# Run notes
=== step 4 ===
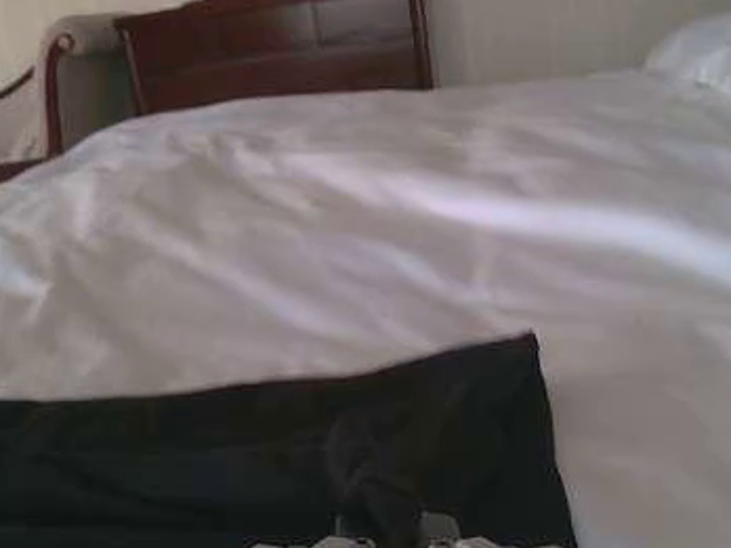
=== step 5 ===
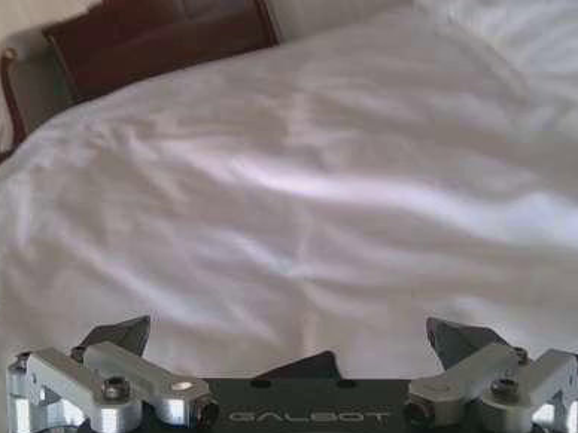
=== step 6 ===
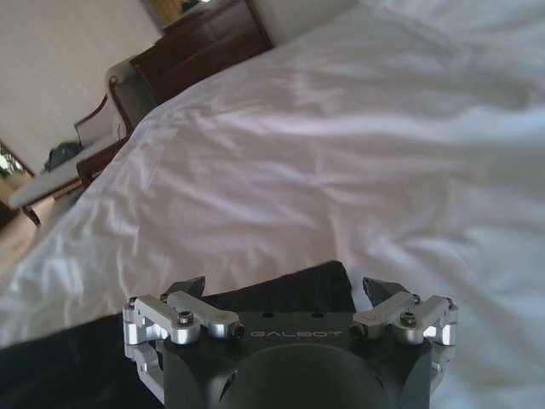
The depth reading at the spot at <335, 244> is 354 mm.
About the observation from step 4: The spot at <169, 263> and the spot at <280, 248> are 96 mm apart.
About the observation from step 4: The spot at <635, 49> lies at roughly 3380 mm from the camera.
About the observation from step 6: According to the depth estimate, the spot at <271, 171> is 537 mm from the camera.
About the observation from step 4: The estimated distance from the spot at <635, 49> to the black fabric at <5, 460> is 3410 mm.
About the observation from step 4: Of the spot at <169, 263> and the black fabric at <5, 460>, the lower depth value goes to the black fabric at <5, 460>.
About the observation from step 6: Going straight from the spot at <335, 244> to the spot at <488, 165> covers 167 mm.
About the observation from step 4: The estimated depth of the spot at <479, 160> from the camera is 793 mm.
